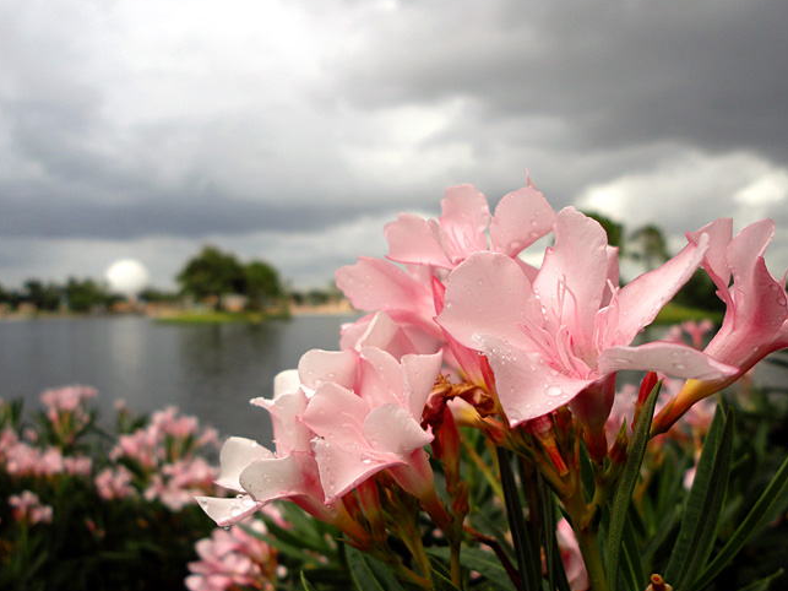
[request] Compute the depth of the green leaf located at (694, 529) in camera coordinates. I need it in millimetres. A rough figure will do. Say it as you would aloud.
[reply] One hundred thirty-eight millimetres.
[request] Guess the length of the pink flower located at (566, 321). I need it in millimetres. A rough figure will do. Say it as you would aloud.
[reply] Fifty-three millimetres.
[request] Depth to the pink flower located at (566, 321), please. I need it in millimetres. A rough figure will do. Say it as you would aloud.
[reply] One hundred eighteen millimetres.
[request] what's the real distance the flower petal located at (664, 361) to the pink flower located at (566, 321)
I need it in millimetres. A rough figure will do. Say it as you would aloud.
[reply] Twenty-one millimetres.
